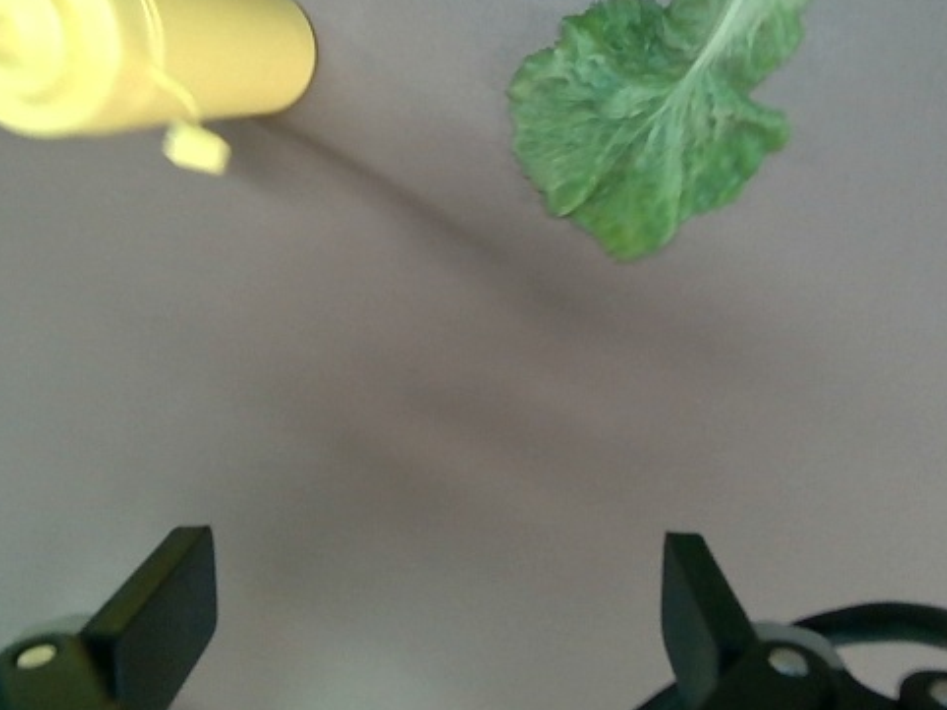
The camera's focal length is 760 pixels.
[request] To end up at the green lettuce leaf, should the yellow squeeze bottle be nudged left or right?
[reply] right
[request] Relative to the camera, is the green lettuce leaf closer or farther than the yellow squeeze bottle?
[reply] farther
[request] Down or up in the image: which way moves the gripper away from the yellow squeeze bottle?
[reply] down
